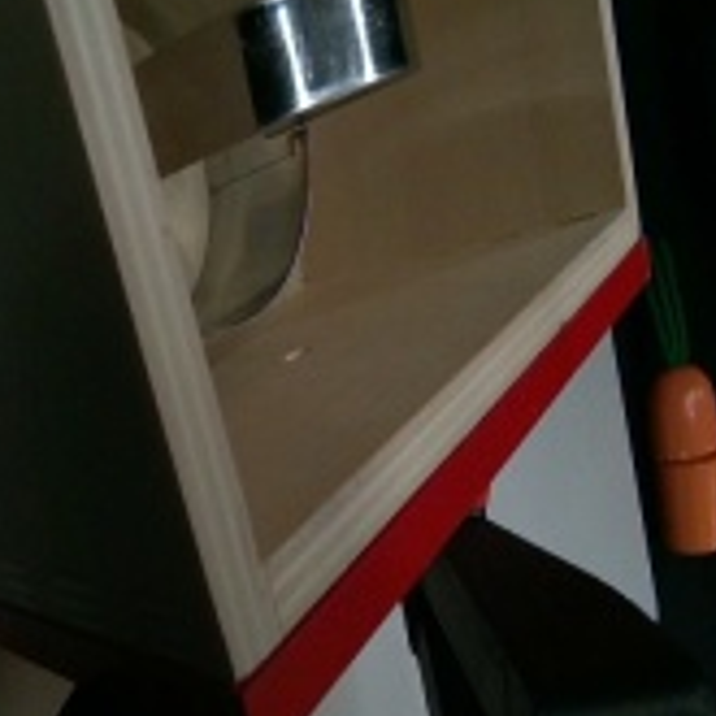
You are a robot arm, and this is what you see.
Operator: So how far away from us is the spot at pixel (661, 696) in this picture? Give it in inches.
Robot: 2.9
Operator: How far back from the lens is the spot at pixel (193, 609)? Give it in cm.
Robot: 6.1
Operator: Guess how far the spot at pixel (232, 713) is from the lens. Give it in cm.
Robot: 6.3
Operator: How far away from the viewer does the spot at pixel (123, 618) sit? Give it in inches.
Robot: 2.7
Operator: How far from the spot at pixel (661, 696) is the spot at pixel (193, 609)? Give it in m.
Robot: 0.050
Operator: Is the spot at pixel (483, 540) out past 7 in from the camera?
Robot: no
